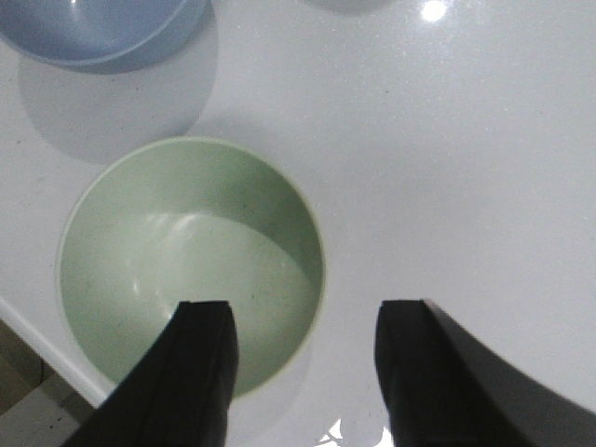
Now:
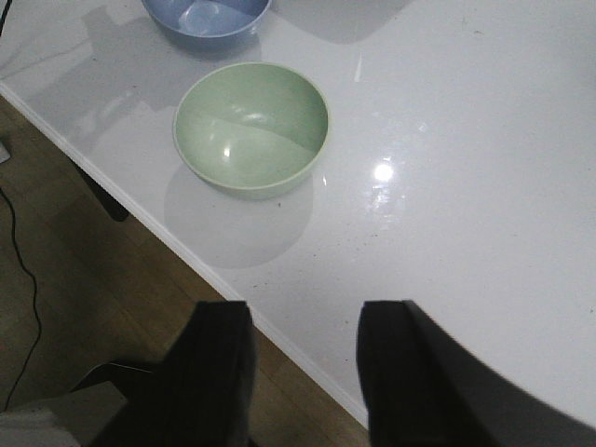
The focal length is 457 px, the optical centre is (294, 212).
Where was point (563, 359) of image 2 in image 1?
out of view
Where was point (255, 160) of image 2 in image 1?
[216, 275]
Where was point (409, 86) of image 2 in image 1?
[475, 99]
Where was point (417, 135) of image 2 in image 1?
[488, 206]
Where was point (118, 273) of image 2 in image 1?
hidden
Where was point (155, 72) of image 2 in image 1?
[45, 106]
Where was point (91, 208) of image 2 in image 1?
hidden
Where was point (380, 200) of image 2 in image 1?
hidden
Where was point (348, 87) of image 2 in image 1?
[366, 110]
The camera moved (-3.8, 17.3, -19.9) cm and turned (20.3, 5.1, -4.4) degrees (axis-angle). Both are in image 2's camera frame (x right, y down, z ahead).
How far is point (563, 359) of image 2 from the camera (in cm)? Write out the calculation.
In image 1: out of view, so can't triangulate
Depth ≈ 35.8 cm
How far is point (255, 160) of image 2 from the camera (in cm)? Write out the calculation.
In image 1: (216, 275)
Lens distortion: small
With the camera's turn undone = (216, 275) rotated by (-20.3, -5.1, 4.4) degrees = (148, 451)
Shift in y = 451 - 160 = 291 px
Pixels from centre = 451 - 212 = 239 px
Depth = (focal length · move down - pixels from centre · move ahead) / shift = (457 · 17.3 - 239 · (-19.9)) / 291 = (7906.1 - (-4756.1)) / 291 = 12662.2 / 291 = 43.5 cm
